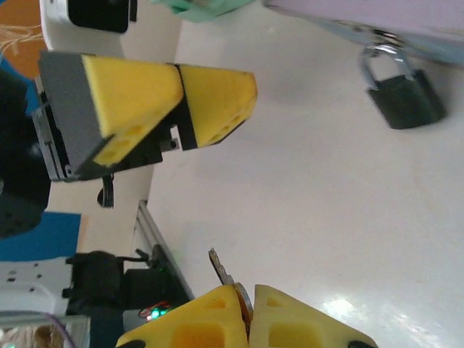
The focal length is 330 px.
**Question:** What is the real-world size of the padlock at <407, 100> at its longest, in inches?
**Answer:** It comes to about 2.0 in.

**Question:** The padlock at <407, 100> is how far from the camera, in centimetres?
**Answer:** It's about 16.8 cm away.

